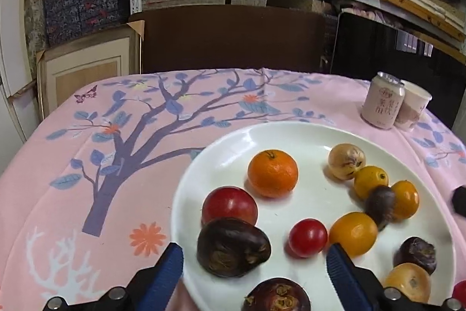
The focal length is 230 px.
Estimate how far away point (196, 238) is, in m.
0.17
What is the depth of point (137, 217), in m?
0.20
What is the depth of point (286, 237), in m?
0.19
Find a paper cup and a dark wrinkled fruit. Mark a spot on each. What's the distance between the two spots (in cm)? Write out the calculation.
Paper cup: at (417, 98), depth ≈ 32.2 cm
Dark wrinkled fruit: at (231, 246), depth ≈ 13.3 cm
Difference across the image ≈ 36.1 cm
Depth difference = 32.2 - 13.3 = 18.9 cm
Total distance = √(difference across the image² + depth difference²) = √(36.1² + 18.9²) = 40.7 cm
